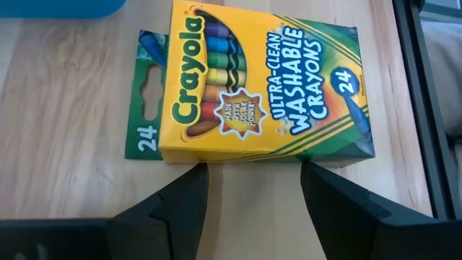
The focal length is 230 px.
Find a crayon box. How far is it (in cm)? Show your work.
Position in the image: (252, 86)
Endpoints: (165, 81), (363, 78)
Size in the image = √((363 - 165)² + (81 - 78)²) = 198 px
Physical size ≈ 9.6 cm
Distance = focal length × physical size / size in the image = 230 × 9.6 / 198 = 11.2 cm
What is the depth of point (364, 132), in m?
0.110
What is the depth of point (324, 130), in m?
0.106
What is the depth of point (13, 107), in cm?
10.9
